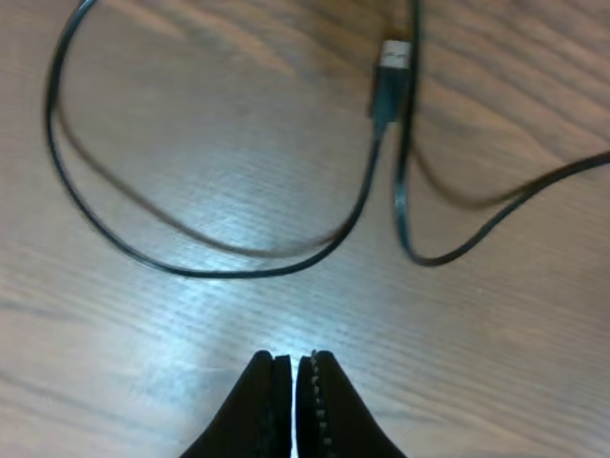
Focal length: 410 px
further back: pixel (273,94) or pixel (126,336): Pixel (126,336)
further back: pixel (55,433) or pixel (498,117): Pixel (55,433)
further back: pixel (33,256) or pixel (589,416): Pixel (589,416)
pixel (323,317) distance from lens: 261 mm
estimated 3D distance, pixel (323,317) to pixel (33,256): 182 mm
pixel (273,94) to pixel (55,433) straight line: 279 mm
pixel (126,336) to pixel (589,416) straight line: 318 mm
